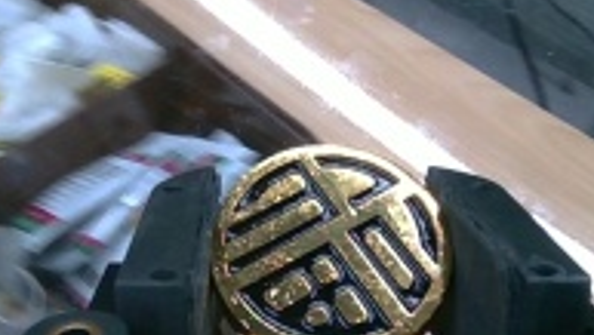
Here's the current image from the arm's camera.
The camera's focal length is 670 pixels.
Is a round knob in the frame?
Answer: yes
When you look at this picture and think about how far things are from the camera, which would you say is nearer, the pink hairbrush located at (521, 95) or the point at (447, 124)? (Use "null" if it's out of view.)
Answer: null
